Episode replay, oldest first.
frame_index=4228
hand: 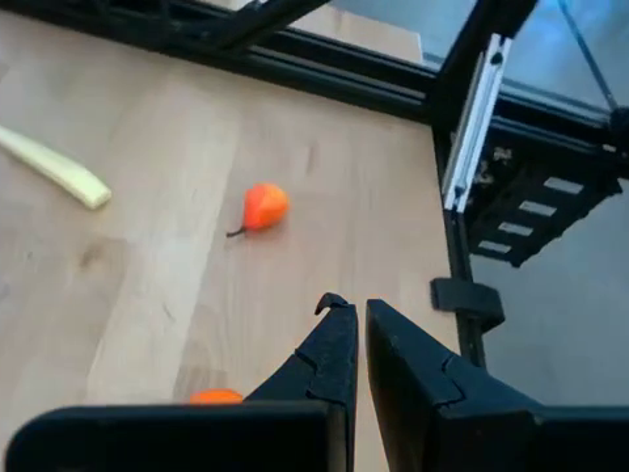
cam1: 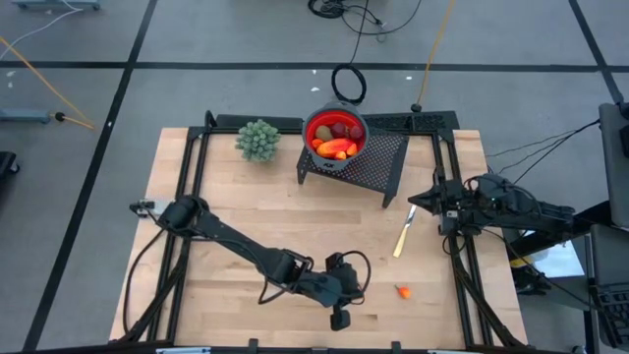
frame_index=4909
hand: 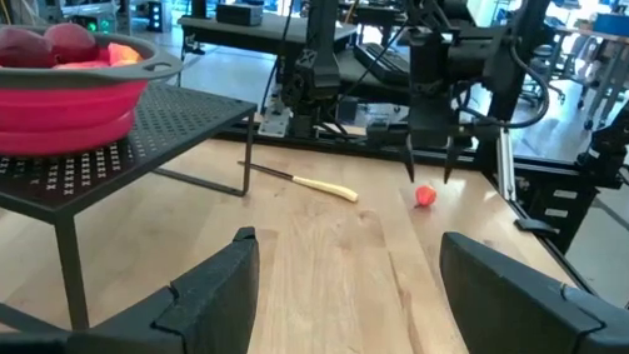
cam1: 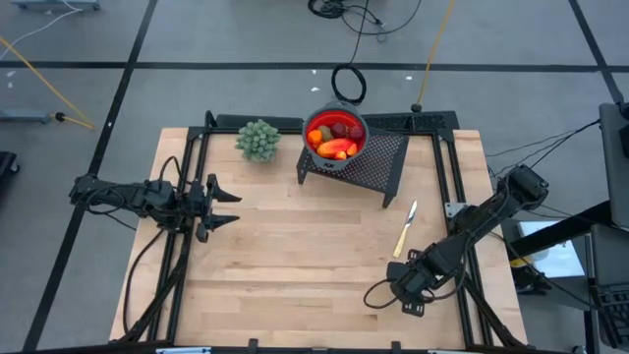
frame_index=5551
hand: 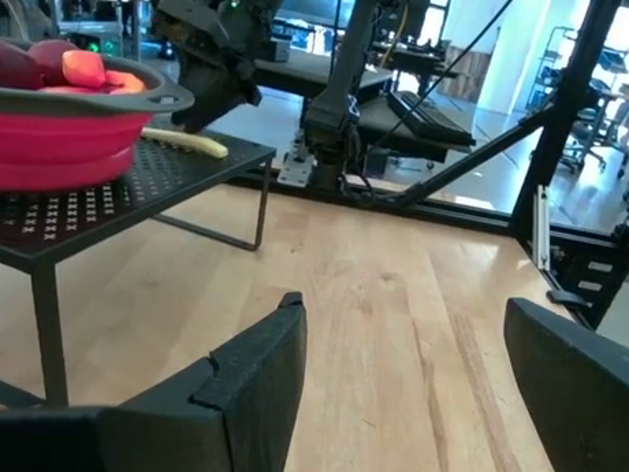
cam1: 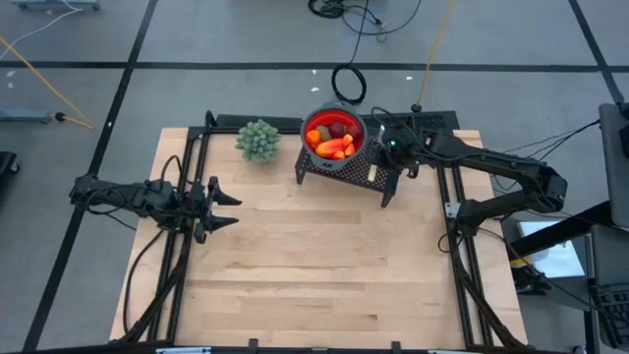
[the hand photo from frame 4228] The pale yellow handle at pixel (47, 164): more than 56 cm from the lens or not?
No.
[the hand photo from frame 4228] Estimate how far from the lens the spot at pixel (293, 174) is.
The image puts the spot at pixel (293, 174) at a depth of 34.9 cm.
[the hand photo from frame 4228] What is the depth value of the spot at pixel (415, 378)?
The z-distance from the camera to the spot at pixel (415, 378) is 6.6 cm.
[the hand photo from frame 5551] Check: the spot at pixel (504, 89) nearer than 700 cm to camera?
Yes.
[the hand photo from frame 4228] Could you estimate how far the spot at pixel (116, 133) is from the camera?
In camera coordinates, the spot at pixel (116, 133) has a depth of 32.8 cm.
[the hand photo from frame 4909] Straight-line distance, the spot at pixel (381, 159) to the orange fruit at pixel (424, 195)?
Between the spot at pixel (381, 159) and the orange fruit at pixel (424, 195), the distance is 16.9 cm.
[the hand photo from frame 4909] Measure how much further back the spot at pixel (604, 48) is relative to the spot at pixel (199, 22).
Relative to the spot at pixel (199, 22), the spot at pixel (604, 48) is further back by 262.8 cm.
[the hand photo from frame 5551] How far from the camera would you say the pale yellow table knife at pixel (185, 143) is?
In camera coordinates, the pale yellow table knife at pixel (185, 143) has a depth of 47.2 cm.
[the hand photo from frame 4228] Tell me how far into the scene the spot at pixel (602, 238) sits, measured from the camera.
From the lens, the spot at pixel (602, 238) is about 167.0 cm away.
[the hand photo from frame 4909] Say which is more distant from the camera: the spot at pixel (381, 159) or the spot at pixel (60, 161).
Comparing how far the spot at pixel (381, 159) and the spot at pixel (60, 161) are from the camera, the farther is the spot at pixel (381, 159).
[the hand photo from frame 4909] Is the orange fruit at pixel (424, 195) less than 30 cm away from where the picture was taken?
No.
